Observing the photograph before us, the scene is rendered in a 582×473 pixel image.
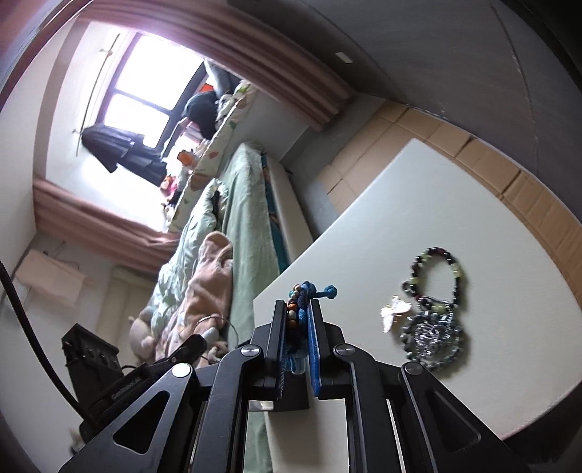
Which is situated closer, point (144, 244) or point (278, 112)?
point (278, 112)

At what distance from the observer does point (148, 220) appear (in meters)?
1.898

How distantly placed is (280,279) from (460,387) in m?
0.341

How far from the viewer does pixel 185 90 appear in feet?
5.813

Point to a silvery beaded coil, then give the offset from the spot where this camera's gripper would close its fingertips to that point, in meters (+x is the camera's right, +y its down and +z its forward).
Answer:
[432, 336], offset (0.125, 0.042, 0.038)

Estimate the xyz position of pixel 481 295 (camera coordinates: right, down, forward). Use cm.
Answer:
(16.4, 3.9, 14.4)

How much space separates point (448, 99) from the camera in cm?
50.6

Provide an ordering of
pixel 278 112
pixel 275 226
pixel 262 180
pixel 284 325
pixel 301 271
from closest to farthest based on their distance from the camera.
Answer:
1. pixel 284 325
2. pixel 301 271
3. pixel 275 226
4. pixel 262 180
5. pixel 278 112

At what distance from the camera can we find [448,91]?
0.462 metres

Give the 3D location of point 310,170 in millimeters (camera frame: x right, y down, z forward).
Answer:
(104, -529, 1423)

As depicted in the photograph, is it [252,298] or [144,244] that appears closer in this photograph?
[252,298]

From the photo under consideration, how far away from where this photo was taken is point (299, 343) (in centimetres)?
10.9

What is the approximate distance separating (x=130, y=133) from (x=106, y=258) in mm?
1347

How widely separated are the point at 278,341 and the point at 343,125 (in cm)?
151.3

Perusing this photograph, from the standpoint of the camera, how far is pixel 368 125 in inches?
42.50

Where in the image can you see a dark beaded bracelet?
(436,276)

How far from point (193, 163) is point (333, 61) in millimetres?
1327

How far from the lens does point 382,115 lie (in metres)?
1.006

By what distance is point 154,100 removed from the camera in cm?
174.7
